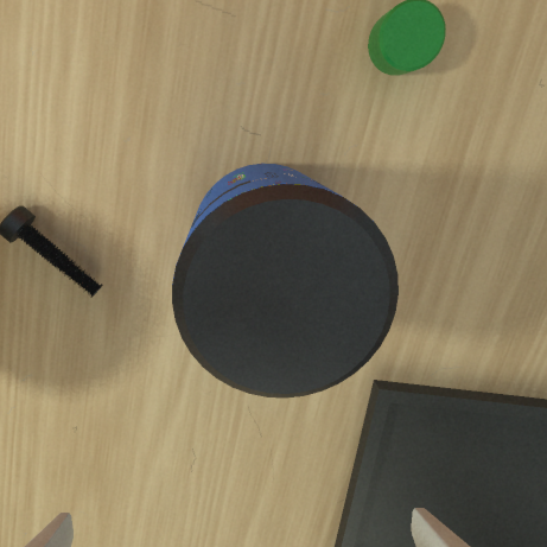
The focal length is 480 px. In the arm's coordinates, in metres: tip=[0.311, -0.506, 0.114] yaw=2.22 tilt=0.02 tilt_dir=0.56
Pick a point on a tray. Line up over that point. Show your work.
Tray: pixel (471, 478)
Where the gripper would land: (234, 328)
Offset right in the image ≈ 0.144 m
Offset up in the image ≈ -0.103 m
Image right, in the arm's axes = (cos(yaw), sin(yaw)) = (cos(2.22), sin(2.22)) = (-0.605, 0.797)
Image up, in the arm's axes = (-sin(yaw), cos(yaw)) = (-0.797, -0.605)
Move = offset right × image right + offset up × image up = 0.144 × (-0.605, 0.797) + (-0.103) × (-0.797, -0.605) = (-0.005, 0.177) m
Goal = tip + move = (0.311, -0.506) + (-0.005, 0.177) = (0.306, -0.329) m
Length of the move = √((-0.005)² + 0.177²) = 0.177 m
Already lined up (within 0.02 m)? 0.177 ≥ 0.02, so no
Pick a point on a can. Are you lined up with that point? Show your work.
Can: pixel (282, 284)
Where the gripper would land: (234, 328)
Offset right in the image ≈ 0.016 m
Offset up in the image ≈ 0.061 m
Image right, in the arm's axes = (cos(yaw), sin(yaw)) = (cos(2.22), sin(2.22)) = (-0.605, 0.797)
Image up, in the arm's axes = (-sin(yaw), cos(yaw)) = (-0.797, -0.605)
Move = offset right × image right + offset up × image up = 0.016 × (-0.605, 0.797) + 0.061 × (-0.797, -0.605) = (-0.058, -0.024) m
Goal = tip + move = (0.311, -0.506) + (-0.058, -0.024) = (0.253, -0.530) m
Length of the move = √((-0.058)² + (-0.024)²) = 0.063 m
Lined up (within 0.02 m)? 0.063 ≥ 0.02, so no
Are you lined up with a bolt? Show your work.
Bolt: pixel (44, 246)
Where the gripper would land: (234, 328)
Offset right in the image ≈ -0.097 m
Offset up in the image ≈ 0.055 m
Image right, in the arm's axes = (cos(yaw), sin(yaw)) = (cos(2.22), sin(2.22)) = (-0.605, 0.797)
Image up, in the arm's axes = (-sin(yaw), cos(yaw)) = (-0.797, -0.605)
Move = offset right × image right + offset up × image up = -0.097 × (-0.605, 0.797) + 0.055 × (-0.797, -0.605) = (0.015, -0.111) m
Goal = tip + move = (0.311, -0.506) + (0.015, -0.111) = (0.326, -0.617) m
Length of the move = √(0.015² + (-0.111)²) = 0.112 m
Lined up (within 0.02 m)? 0.112 ≥ 0.02, so no
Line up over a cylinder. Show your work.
Cylinder: pixel (407, 37)
Where the gripper would land: (234, 328)
Offset right in the image ≈ 0.080 m
Offset up in the image ≈ 0.143 m
Image right, in the arm's axes = (cos(yaw), sin(yaw)) = (cos(2.22), sin(2.22)) = (-0.605, 0.797)
Image up, in the arm's axes = (-sin(yaw), cos(yaw)) = (-0.797, -0.605)
Move = offset right × image right + offset up × image up = 0.080 × (-0.605, 0.797) + 0.143 × (-0.797, -0.605) = (-0.162, -0.023) m
Goal = tip + move = (0.311, -0.506) + (-0.162, -0.023) = (0.149, -0.529) m
Length of the move = √((-0.162)² + (-0.023)²) = 0.164 m
Already lined up (within 0.02 m)? 0.164 ≥ 0.02, so no
